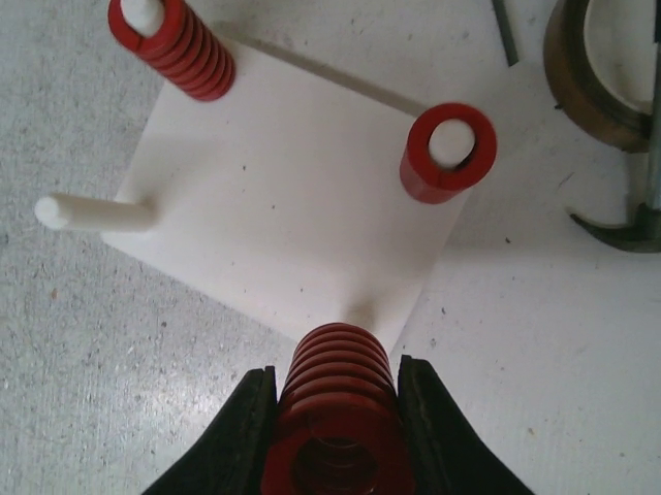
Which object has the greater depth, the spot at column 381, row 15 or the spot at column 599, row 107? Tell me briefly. The spot at column 381, row 15.
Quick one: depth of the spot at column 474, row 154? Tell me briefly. The camera is 13.2 centimetres from the spot at column 474, row 154.
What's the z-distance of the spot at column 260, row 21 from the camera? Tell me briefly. About 20.7 centimetres.
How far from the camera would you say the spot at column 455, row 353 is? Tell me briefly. Somewhere near 19.8 centimetres.
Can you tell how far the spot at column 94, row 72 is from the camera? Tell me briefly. That's 21.9 centimetres.
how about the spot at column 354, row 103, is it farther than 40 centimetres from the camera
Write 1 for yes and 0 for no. 0
